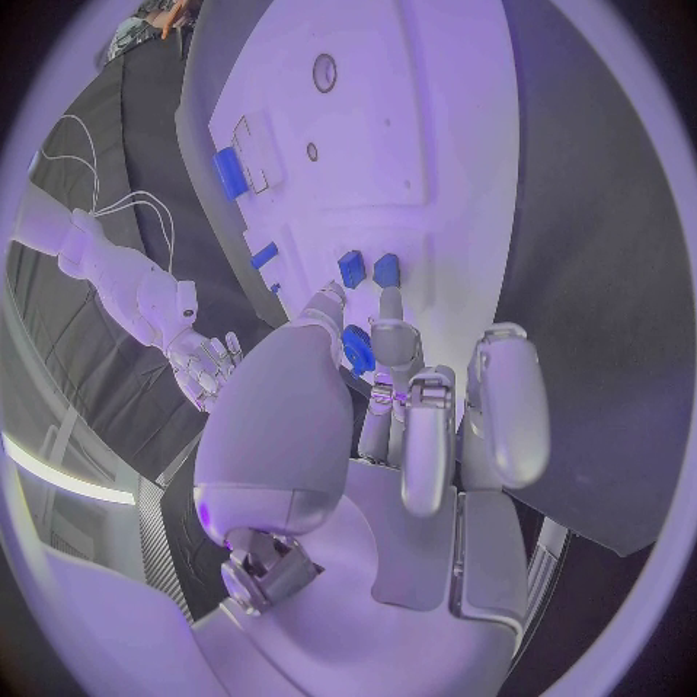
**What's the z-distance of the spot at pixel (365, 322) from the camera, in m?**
0.221 m

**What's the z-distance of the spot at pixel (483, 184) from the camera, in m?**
0.072 m

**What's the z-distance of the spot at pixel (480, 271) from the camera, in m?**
0.099 m

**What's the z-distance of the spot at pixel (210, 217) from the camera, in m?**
0.495 m

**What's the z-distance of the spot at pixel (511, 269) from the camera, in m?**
0.085 m

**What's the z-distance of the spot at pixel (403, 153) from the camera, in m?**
0.089 m

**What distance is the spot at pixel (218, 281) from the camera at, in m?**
0.910 m

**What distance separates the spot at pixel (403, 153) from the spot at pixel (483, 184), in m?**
0.046 m

